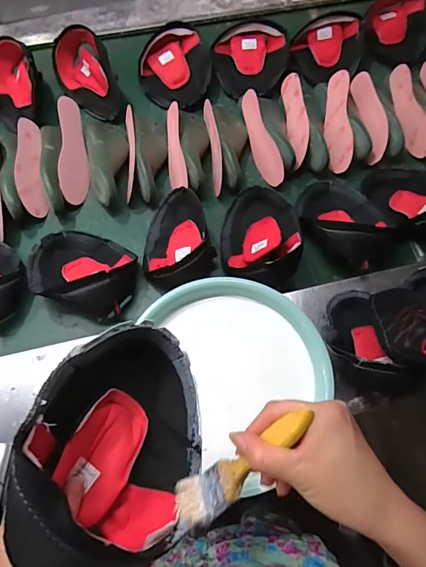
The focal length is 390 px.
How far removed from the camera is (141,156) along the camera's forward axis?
80.2 cm

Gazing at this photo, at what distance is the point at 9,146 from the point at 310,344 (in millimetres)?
720

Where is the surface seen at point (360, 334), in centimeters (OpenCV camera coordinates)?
(25.9, 8.9, 68.8)

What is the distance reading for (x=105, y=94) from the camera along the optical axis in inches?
36.12

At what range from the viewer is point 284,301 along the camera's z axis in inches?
24.02

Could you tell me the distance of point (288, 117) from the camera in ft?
2.870

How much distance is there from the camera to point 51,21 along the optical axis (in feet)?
3.292

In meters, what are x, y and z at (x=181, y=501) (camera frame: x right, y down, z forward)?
(-0.027, 0.188, 0.338)

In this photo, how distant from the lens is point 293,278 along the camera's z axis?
76.1 centimetres

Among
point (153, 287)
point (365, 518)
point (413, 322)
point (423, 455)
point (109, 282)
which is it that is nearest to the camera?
point (365, 518)

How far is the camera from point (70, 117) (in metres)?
0.809

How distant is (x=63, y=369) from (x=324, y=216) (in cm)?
64.1

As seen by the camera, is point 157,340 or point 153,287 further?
point 153,287

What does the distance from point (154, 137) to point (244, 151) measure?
202 millimetres

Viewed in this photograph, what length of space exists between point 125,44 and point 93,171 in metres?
0.341

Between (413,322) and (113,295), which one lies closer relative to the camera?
(413,322)

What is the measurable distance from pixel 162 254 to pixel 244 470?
20.84 inches

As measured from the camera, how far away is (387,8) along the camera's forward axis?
0.967m

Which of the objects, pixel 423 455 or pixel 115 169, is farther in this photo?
pixel 423 455

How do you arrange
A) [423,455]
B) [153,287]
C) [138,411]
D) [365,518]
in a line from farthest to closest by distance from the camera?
[423,455] > [153,287] > [138,411] > [365,518]

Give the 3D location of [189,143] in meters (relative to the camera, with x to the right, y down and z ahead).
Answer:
(-0.049, -0.298, 0.834)

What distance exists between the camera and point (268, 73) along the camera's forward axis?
0.928 m

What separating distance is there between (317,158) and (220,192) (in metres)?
0.217
